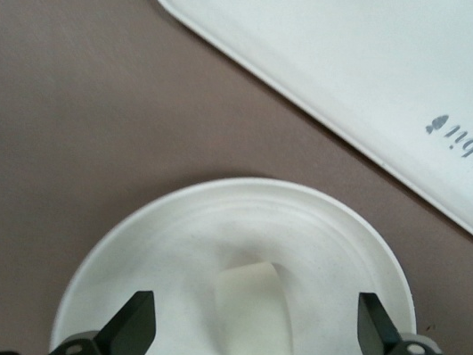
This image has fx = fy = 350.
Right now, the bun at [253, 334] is 0.5 inches from the gripper tips.
